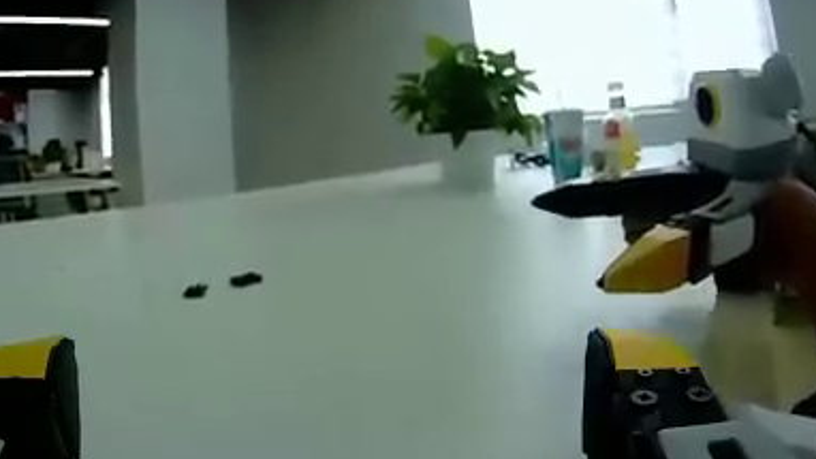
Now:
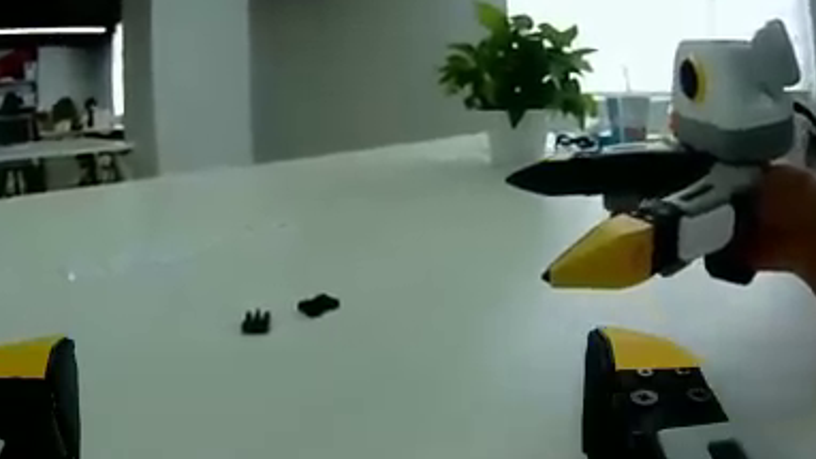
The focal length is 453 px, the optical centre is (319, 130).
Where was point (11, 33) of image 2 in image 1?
[1, 75]
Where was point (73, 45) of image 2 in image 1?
[62, 88]
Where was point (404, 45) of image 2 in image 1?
[379, 79]
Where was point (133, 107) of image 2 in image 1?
[120, 147]
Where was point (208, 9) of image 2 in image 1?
[189, 51]
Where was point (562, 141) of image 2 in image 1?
[520, 160]
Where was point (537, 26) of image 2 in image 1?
[481, 53]
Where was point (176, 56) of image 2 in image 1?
[160, 97]
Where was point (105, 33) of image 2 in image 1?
[93, 76]
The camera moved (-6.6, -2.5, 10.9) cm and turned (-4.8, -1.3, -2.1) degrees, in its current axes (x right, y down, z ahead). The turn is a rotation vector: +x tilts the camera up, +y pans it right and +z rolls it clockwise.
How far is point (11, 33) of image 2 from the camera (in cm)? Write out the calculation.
In image 1: (1, 75)
Lens distortion: too large to triangulate
Depth ≈ 450.1 cm
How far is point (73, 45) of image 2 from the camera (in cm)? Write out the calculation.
In image 1: (62, 88)
Lens distortion: too large to triangulate
Depth ≈ 487.3 cm
